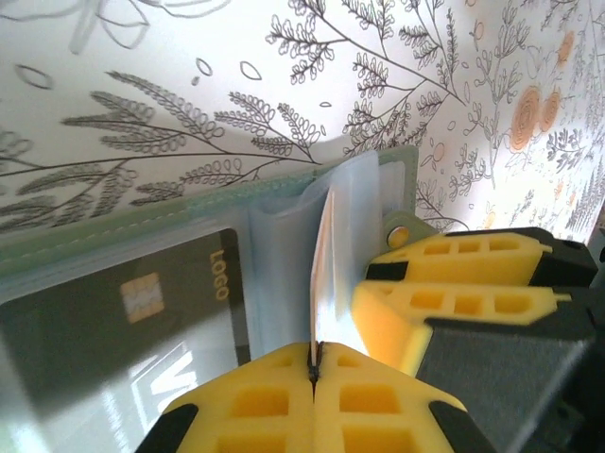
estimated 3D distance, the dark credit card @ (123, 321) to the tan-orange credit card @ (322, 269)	2.4 inches
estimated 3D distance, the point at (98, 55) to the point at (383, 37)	3.5 inches
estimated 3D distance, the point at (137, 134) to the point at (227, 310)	2.2 inches
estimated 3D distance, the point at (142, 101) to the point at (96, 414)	3.0 inches
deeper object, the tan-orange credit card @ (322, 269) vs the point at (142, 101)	the tan-orange credit card @ (322, 269)
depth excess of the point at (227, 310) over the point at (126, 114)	1.1 inches
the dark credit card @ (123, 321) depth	3.5 inches
